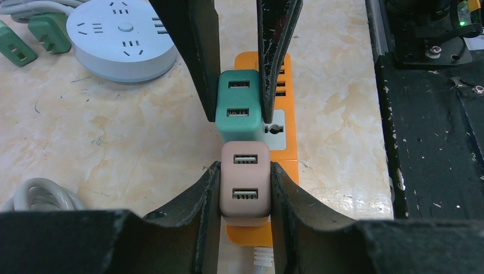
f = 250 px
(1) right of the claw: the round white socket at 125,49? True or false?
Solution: False.
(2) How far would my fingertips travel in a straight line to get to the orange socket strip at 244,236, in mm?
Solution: 42 millimeters.
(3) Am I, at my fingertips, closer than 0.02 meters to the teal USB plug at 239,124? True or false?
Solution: False.
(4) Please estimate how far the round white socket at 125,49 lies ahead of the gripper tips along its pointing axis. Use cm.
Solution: 14.3 centimeters.
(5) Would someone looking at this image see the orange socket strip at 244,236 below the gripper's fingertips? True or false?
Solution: True.
